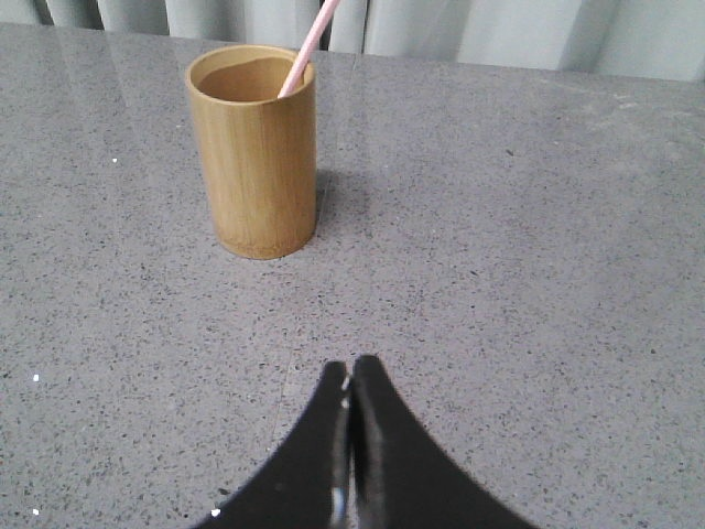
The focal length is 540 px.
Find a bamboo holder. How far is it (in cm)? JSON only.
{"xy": [256, 137], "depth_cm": 32.7}
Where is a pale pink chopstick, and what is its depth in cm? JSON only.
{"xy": [312, 39], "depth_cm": 34.5}
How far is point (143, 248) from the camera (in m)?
0.407
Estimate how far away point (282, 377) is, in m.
0.333
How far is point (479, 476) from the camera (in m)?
0.295
